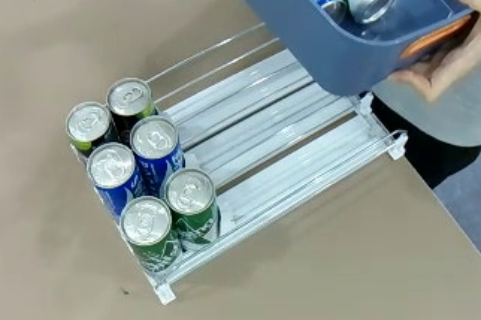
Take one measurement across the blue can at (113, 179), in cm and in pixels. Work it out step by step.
Physical span ≈ 5.0 cm
Opposite edges: (95, 189), (138, 167)
Span in pixels = √((138 - 95)² + (189 - 167)²) = 48 px
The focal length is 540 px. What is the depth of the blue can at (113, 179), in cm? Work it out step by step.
Distance from the camera = focal length × physical span / span in pixels = 540 × 5.0 / 48 = 56.2 cm
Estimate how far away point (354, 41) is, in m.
0.39
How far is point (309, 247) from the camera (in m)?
0.67
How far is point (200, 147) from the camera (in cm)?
70.1
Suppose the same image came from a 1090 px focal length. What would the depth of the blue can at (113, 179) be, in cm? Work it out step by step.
Distance from the camera = focal length × physical span / span in pixels = 1090 × 5.0 / 48 = 113.5 cm
